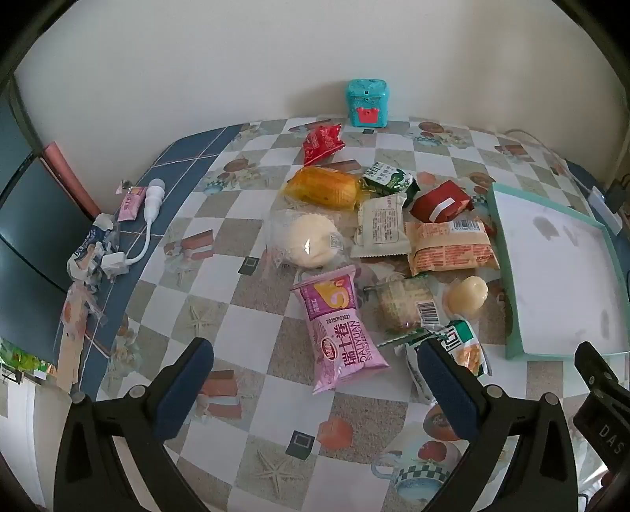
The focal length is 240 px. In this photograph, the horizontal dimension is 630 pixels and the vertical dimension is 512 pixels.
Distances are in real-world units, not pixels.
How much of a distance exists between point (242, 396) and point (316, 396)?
2.79 inches

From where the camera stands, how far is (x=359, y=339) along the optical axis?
0.181 meters

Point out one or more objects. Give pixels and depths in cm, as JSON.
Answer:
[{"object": "pink snack packet", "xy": [341, 331], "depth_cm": 18.3}]

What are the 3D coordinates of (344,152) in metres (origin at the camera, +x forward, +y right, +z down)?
(0.367, 0.050, -0.197)

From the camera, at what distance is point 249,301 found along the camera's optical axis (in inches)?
9.95

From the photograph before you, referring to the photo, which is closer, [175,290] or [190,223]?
[175,290]

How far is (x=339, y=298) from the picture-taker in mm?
200

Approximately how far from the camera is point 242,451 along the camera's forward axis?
169 millimetres

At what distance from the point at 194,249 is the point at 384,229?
249mm

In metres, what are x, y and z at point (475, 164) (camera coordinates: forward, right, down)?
(0.313, 0.272, -0.181)

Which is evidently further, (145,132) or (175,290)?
(145,132)

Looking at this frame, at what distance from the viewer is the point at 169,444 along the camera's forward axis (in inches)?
6.86

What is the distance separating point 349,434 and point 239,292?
0.184 m

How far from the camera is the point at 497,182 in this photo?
0.938 feet

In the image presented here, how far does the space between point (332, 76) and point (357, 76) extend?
0.051 metres

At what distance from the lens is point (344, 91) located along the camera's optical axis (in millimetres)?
405

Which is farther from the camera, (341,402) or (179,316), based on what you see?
(179,316)

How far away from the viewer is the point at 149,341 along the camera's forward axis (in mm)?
244
